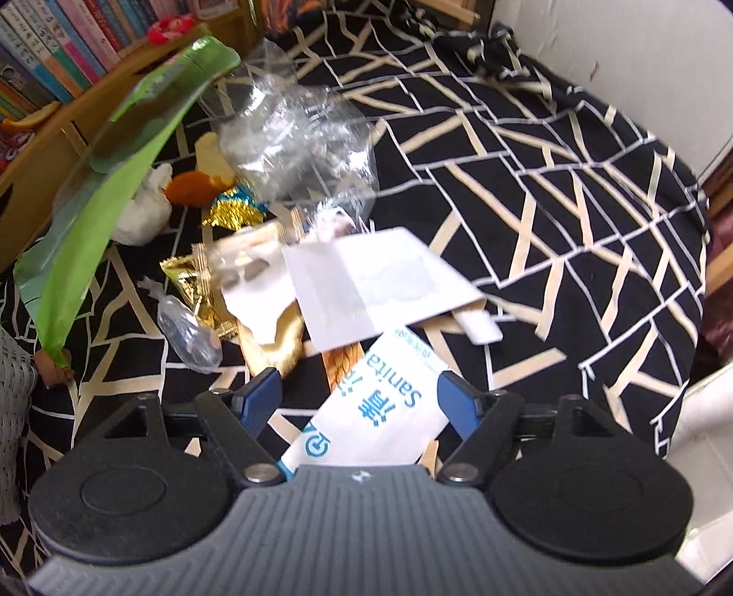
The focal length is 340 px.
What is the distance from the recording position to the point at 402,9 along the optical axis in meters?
0.35

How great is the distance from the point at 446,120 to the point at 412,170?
0.08 m

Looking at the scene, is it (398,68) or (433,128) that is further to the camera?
(398,68)

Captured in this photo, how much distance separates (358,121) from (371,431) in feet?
0.74

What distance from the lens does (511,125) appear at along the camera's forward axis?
0.29 meters

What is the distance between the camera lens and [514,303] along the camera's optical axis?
8.24 inches

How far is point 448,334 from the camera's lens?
0.662ft

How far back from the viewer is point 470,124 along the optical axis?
28.7 cm

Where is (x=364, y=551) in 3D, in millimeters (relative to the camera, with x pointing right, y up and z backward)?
(0, -37, -38)

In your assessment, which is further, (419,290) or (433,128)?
(433,128)

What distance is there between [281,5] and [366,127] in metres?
0.23

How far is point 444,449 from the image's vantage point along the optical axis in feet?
0.55

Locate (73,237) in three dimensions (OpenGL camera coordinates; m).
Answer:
(-0.165, 0.031, -0.141)

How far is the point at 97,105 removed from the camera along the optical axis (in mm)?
229

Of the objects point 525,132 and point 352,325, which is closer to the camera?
point 352,325

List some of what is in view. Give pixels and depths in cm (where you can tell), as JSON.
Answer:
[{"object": "green wrapper", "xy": [114, 174], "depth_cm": 15.4}, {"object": "black patterned cloth", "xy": [549, 183], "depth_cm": 26.0}, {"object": "white card", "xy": [366, 284]}]

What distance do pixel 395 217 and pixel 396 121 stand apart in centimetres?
11.3

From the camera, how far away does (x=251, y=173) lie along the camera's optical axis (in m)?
0.22
